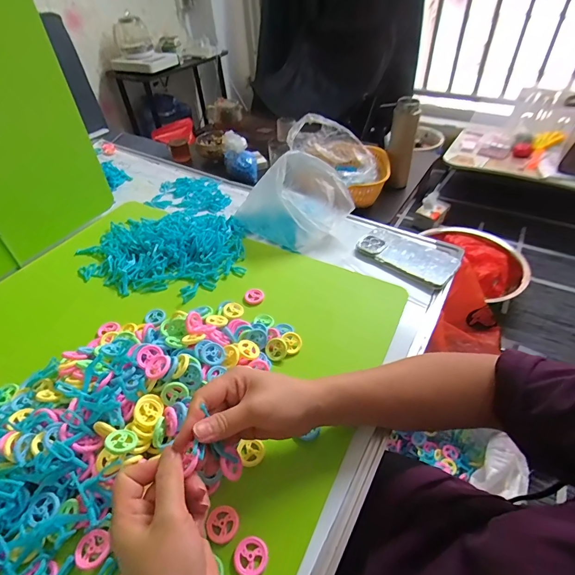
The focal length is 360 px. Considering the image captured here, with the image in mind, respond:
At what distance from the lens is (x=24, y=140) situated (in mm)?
604

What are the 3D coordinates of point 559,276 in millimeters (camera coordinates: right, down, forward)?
(895, -37, 1186)

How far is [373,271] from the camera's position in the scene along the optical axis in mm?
611

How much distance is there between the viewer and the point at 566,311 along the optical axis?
1100 millimetres

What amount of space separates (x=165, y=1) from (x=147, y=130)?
0.509 metres

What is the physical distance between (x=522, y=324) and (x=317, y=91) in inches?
47.52

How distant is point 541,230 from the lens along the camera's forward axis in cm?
131.9

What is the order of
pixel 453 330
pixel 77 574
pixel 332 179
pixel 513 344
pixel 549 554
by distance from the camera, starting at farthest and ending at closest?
pixel 513 344 > pixel 453 330 > pixel 332 179 > pixel 77 574 > pixel 549 554

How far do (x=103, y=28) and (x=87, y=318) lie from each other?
139.0cm

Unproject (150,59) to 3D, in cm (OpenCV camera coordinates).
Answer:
(-52.0, -86.4, 136.4)

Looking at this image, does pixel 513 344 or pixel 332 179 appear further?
pixel 513 344

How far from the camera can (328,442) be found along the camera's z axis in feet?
1.295

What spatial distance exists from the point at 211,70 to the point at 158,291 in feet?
5.134

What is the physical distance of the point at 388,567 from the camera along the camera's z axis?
37.0 cm

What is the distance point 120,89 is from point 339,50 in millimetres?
918

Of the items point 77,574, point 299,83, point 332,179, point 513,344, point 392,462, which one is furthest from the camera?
point 299,83

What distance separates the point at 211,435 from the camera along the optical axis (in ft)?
1.009

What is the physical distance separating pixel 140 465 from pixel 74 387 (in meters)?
0.157

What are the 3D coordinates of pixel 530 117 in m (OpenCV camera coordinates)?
(0.979, -0.685, 1.448)

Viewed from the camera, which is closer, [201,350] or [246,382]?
[246,382]

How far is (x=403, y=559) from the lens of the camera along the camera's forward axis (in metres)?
0.368

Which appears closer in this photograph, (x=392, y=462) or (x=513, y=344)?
(x=392, y=462)

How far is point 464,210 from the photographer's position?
152.6 cm
